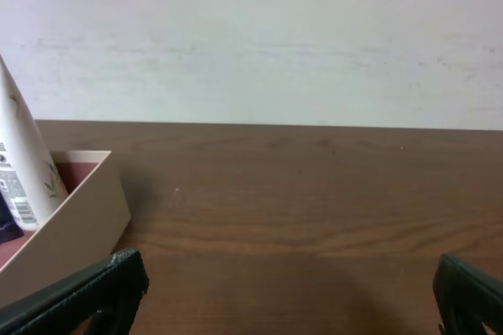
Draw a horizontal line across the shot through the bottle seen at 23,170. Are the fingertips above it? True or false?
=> false
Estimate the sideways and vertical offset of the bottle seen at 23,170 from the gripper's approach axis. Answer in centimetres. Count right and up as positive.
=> (-23.6, -4.4)
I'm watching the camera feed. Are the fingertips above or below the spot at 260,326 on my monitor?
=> above
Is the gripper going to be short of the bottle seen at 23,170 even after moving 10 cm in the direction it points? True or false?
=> true
